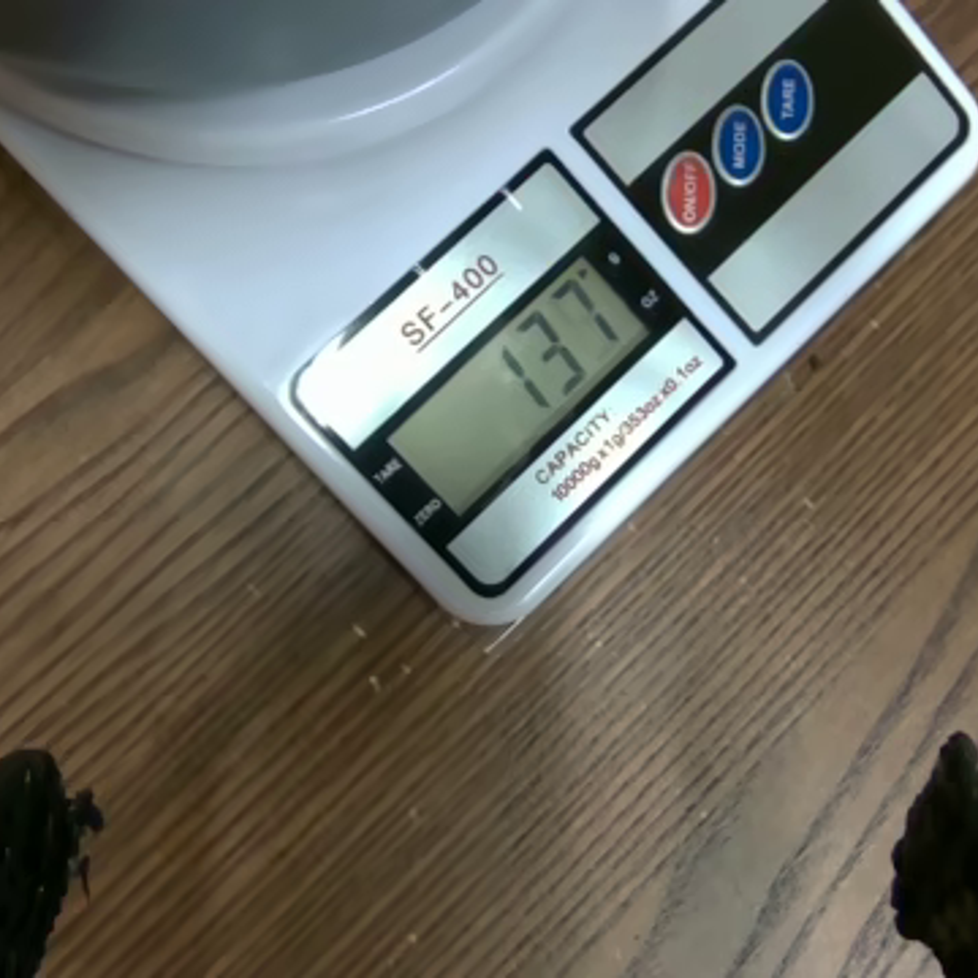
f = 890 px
Along the gripper's own axes, the scale near x=531, y=354 is offset from the fingertips by 0.5 cm to the right, 2.2 cm up and 9.1 cm forward.
